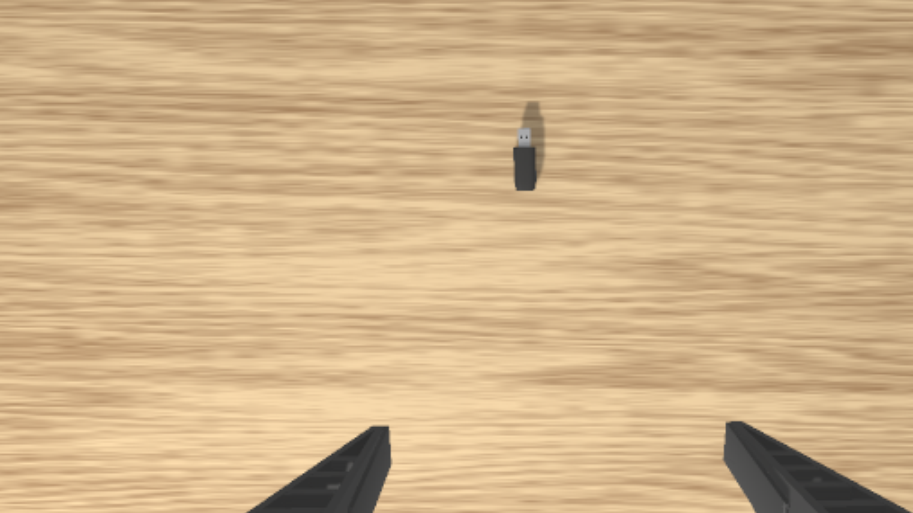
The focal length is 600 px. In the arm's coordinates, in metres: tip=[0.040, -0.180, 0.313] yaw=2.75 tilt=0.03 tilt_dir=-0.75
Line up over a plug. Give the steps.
Plug: at (524, 162)
Going straight down, the gripper lands at: (542, 252)
Gap right in the picture ≈ -0.012 m
Gap up in the picture ≈ 0.063 m
Picture right, in the arm's axes = (cos(yaw), sin(yaw)) = (cos(2.75), sin(2.75)) = (-0.924, 0.382)
Picture up, in the arm's axes = (-sin(yaw), cos(yaw)) = (-0.382, -0.924)
Move = gap right × picture right + gap up × picture up = -0.012 × (-0.924, 0.382) + 0.063 × (-0.382, -0.924) = (-0.013, -0.063) m
Target = tip + move = (0.040, -0.180) + (-0.013, -0.063) = (0.027, -0.243) m
Distance to move = √((-0.013)² + (-0.063)²) = 0.064 m
Lined up before the move (within 0.02 m)? 0.064 ≥ 0.02, so no
